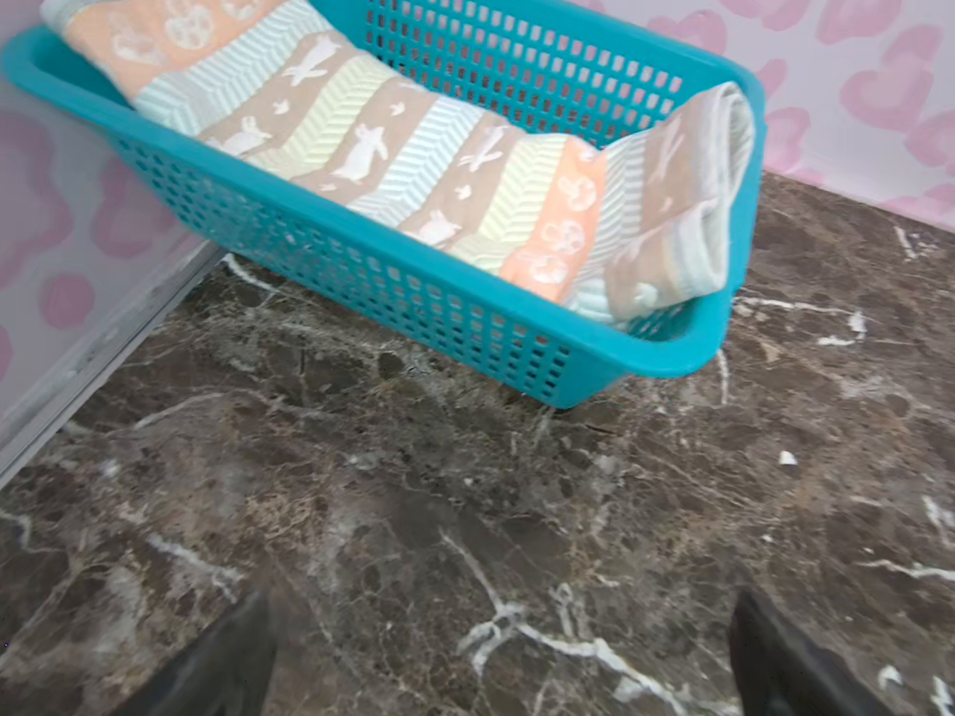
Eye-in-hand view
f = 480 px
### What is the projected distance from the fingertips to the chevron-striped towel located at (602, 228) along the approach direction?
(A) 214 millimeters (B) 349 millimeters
(A)

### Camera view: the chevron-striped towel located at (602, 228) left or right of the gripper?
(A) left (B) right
(B)

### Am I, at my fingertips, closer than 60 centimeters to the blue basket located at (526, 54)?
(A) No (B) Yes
(B)

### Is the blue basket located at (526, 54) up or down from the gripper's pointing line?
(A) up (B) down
(A)

